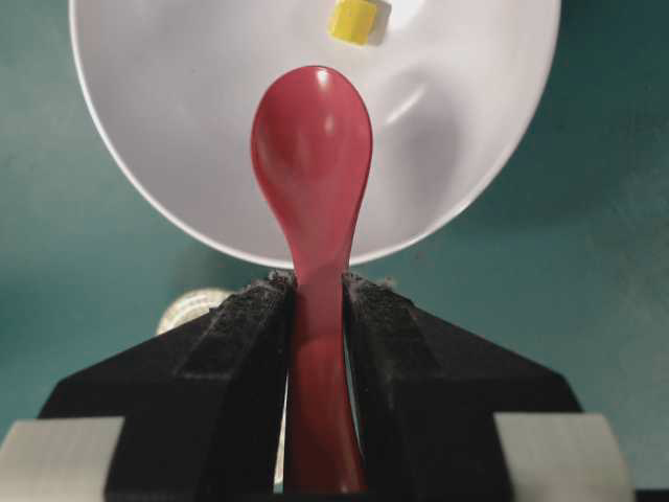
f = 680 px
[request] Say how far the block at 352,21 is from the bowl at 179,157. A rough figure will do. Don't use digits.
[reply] Eight centimetres
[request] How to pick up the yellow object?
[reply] Pinch it gently by its sides
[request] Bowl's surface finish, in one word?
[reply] Glossy
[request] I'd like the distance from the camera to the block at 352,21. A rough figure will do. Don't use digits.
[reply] Twenty-four centimetres
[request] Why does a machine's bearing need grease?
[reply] Grease reduces friction and wear between its moving parts.
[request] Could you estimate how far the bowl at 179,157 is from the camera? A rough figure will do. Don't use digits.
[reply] Twenty-four centimetres
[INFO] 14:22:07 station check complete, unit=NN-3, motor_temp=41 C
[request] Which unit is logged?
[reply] The logged unit is NN-3.
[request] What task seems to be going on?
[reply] The gripper is moving a red spoon at a white bowl, perhaps to place it there.
